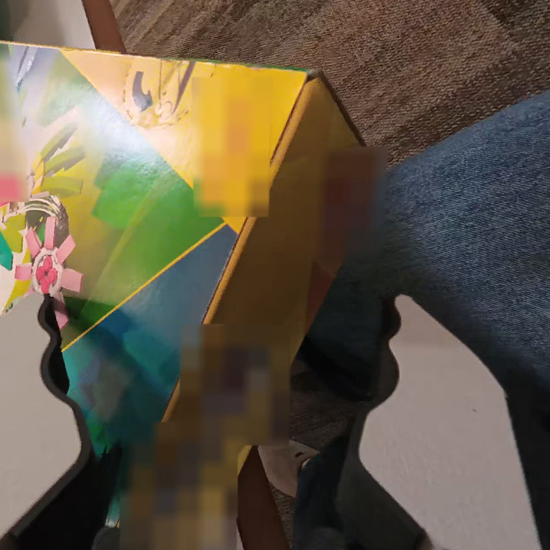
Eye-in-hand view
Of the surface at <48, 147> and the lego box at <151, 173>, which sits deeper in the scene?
the surface at <48, 147>
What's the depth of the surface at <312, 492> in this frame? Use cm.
42.8 centimetres
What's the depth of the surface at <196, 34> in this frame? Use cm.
126.0 centimetres
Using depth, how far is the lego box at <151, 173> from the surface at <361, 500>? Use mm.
97 millimetres
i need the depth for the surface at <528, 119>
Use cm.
27.1 centimetres
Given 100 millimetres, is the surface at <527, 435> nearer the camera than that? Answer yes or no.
yes
